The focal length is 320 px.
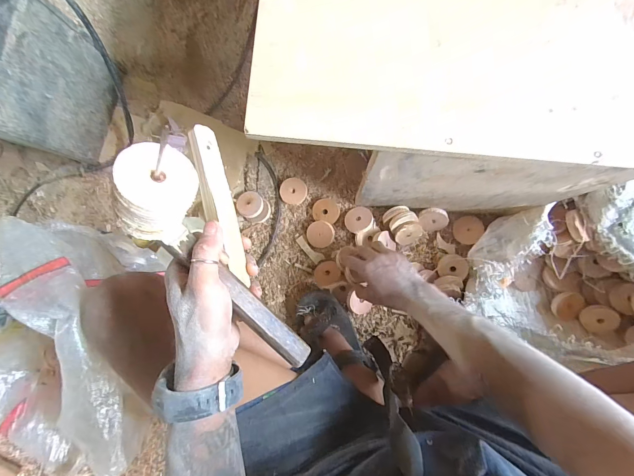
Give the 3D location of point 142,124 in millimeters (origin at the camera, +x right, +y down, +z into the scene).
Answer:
(-382, -249, 692)

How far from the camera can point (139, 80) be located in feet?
2.33

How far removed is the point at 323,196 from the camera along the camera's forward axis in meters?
0.62

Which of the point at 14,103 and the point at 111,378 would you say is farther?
the point at 14,103

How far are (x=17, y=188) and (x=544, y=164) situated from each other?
3.320ft

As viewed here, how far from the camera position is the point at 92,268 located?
1.531ft

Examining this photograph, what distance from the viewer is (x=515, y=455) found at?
0.35 m

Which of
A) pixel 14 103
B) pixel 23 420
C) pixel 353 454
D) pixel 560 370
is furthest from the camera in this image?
pixel 14 103

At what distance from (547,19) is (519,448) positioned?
458mm

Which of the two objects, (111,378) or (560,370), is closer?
(560,370)

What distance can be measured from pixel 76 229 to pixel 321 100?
0.47m

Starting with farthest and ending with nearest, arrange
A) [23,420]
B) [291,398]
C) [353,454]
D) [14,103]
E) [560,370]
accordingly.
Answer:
[14,103]
[23,420]
[291,398]
[353,454]
[560,370]

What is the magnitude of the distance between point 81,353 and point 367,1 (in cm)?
51.3

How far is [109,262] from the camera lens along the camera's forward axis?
1.629 feet

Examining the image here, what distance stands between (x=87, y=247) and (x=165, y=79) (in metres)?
0.44

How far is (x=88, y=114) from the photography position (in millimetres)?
645

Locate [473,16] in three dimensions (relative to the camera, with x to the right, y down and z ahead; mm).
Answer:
(154, -219, 313)

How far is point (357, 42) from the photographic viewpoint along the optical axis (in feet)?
1.04

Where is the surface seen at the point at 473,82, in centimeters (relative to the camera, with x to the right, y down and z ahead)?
(15.3, -15.1, 30.8)

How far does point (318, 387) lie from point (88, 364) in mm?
287

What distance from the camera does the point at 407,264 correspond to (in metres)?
0.48

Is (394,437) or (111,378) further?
(111,378)

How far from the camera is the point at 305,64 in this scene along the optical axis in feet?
1.03
